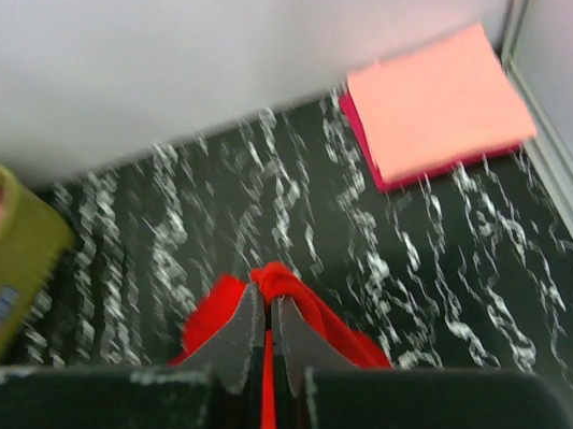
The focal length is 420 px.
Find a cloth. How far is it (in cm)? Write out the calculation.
Location: (439, 106)
Edge pixels: (365, 137), (507, 81)
Size in pixels = sqrt((507 - 365)^2 + (137 - 81)^2) = 153 px
Real size ≈ 22.7 cm
Distance from the camera = focal length * real size / size in pixels = 420 * 22.7 / 153 = 62.3 cm
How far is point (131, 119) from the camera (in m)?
0.761
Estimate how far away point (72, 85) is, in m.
0.671
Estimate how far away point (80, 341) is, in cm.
71.4
